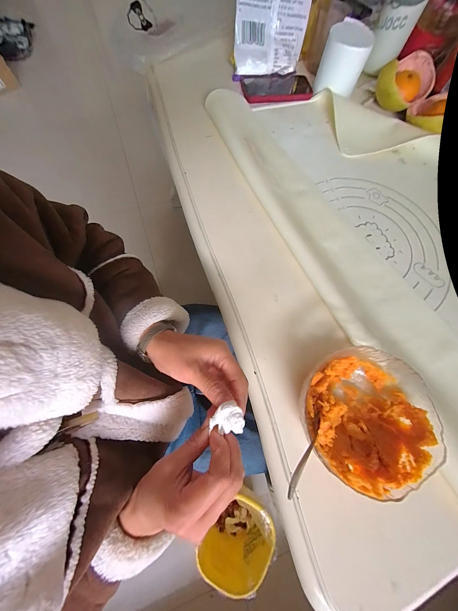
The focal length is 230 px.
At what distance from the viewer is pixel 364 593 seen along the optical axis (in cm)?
25.5

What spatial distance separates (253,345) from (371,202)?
1.227 feet

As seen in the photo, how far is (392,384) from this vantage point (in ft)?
1.021

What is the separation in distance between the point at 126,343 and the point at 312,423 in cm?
24.7

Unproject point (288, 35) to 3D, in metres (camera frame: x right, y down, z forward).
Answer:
(0.133, -0.602, 0.509)

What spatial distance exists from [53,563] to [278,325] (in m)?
0.325

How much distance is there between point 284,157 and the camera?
18.46 inches

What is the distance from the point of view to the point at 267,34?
50.4 cm

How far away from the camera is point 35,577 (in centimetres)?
16.3

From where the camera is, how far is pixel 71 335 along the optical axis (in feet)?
0.599

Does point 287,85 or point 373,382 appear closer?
point 373,382

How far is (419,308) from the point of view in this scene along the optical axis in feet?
1.233

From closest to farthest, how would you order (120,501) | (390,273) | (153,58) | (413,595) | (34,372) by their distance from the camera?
(34,372) → (120,501) → (413,595) → (390,273) → (153,58)

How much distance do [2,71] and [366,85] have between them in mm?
2142

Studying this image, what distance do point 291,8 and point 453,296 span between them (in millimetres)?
671

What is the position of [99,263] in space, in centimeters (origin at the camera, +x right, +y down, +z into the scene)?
(-16.9, -5.5, 29.8)

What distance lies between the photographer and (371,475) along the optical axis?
0.860 feet

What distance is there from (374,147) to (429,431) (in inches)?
21.10

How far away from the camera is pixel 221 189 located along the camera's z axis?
0.444 metres

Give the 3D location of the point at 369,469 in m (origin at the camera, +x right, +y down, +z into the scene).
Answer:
(0.165, 0.193, 0.268)

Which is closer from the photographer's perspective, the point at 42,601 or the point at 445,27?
the point at 42,601

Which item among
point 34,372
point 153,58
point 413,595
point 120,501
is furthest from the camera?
point 153,58

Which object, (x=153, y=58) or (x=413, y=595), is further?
(x=153, y=58)
